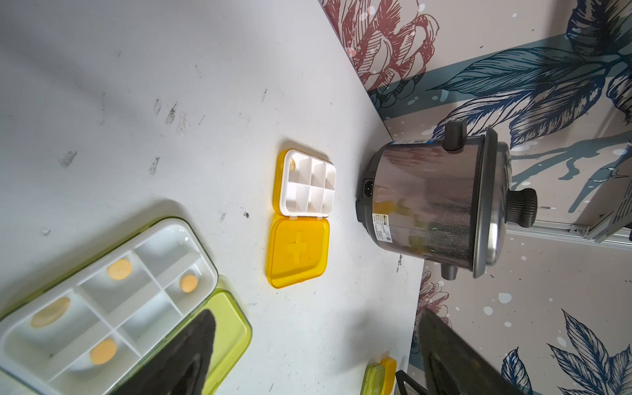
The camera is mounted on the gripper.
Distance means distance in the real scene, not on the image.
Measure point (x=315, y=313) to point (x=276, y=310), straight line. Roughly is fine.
8 centimeters

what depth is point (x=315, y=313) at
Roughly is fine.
31 centimeters

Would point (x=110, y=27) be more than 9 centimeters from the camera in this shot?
yes

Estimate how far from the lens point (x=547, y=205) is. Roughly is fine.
62 centimeters

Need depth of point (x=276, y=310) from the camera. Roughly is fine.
25 centimeters

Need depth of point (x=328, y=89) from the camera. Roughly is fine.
30 centimeters

